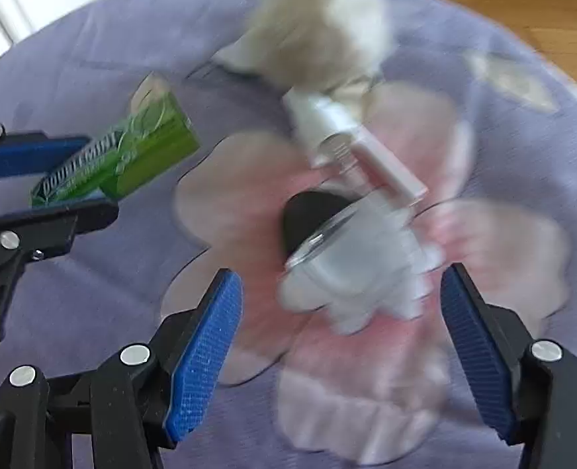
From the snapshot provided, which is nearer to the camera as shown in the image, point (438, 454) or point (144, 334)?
point (438, 454)

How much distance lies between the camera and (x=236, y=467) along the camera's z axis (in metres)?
0.134

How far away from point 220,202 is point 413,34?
14.0 cm

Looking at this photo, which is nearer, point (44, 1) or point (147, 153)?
point (147, 153)

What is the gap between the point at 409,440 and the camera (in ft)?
0.417

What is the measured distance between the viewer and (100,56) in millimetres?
238

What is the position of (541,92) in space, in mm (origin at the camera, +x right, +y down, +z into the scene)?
(129, -70, 170)

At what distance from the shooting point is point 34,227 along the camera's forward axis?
0.131 metres

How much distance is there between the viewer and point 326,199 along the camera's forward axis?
163 millimetres

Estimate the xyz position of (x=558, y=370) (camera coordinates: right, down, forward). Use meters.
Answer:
(0.051, 0.029, 0.064)

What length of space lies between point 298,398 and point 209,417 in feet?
0.115

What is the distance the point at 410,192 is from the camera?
0.164 meters

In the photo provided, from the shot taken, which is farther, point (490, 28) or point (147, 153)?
point (490, 28)

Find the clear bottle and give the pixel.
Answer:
(351, 254)

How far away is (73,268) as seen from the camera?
179 millimetres

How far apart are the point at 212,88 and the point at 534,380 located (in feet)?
0.667

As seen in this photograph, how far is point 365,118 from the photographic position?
0.609 feet

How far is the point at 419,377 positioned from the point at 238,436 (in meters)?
0.070
